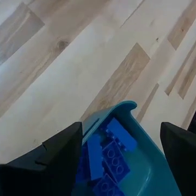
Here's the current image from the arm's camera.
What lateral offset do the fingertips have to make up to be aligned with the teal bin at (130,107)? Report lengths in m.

right: 0.027

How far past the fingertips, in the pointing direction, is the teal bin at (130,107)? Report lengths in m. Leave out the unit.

0.124

